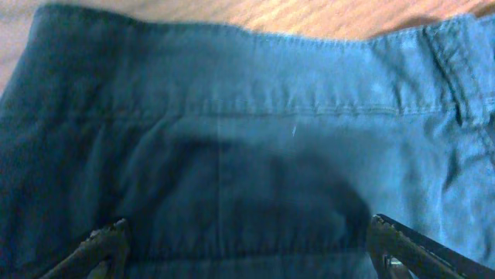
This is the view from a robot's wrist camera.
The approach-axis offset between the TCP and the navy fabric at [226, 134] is 2.5 centimetres.
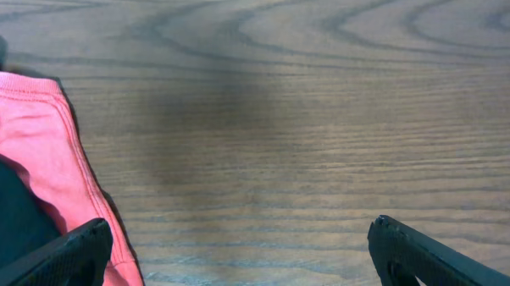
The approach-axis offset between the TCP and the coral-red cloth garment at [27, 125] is 14.1 centimetres.
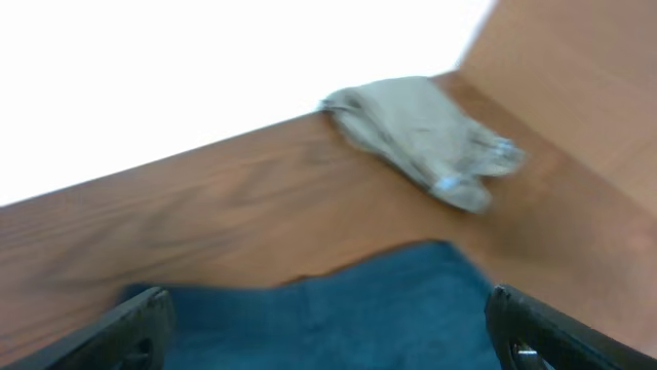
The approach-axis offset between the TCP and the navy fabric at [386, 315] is 19.5 centimetres.
